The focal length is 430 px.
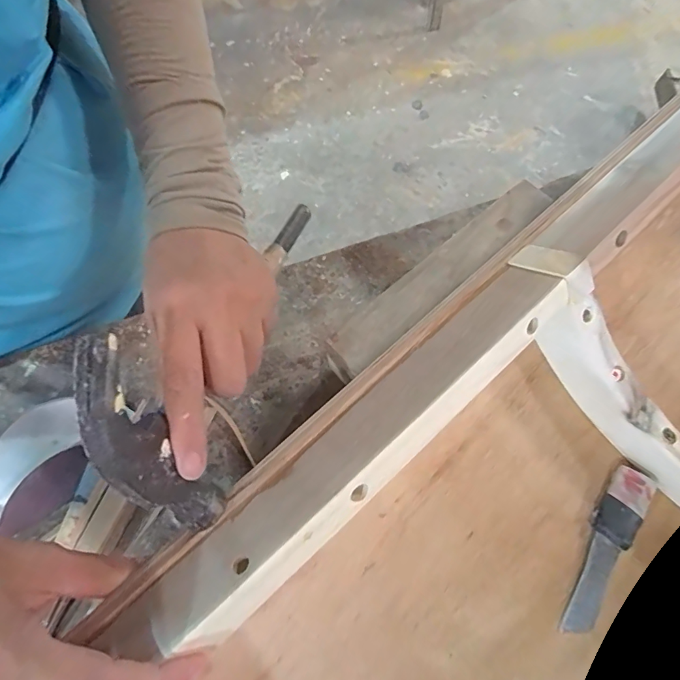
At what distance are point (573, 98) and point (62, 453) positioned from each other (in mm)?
1939

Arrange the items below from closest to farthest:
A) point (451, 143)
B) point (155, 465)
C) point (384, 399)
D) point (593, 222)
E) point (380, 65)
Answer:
point (155, 465)
point (384, 399)
point (593, 222)
point (451, 143)
point (380, 65)

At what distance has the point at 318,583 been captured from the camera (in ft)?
0.843

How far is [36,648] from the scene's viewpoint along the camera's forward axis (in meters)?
0.168

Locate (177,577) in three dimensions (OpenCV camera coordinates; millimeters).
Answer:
(-79, 115, 206)

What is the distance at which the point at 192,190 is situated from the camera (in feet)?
0.809

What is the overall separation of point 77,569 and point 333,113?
170.2 centimetres

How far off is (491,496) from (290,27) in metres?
2.113

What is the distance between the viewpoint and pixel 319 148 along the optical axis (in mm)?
1554

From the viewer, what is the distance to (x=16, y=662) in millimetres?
163

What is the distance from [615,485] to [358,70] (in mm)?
1858

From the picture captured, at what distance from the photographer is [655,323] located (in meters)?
0.332

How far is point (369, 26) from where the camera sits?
5.967 feet

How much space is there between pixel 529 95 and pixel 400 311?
5.699 ft

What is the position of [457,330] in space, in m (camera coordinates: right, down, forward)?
(0.069, -0.006, 0.248)

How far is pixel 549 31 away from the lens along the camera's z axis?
69.57 inches

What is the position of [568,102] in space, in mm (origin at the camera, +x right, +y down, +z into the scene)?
(847, -883, 1582)

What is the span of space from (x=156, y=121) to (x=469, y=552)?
1.075 feet

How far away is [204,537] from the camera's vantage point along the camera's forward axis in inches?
8.48

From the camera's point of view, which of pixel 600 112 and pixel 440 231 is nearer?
pixel 440 231

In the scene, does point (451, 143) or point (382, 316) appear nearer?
point (382, 316)

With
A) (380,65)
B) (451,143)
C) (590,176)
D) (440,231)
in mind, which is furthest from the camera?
(380,65)

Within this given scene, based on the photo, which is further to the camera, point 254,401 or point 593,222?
point 254,401
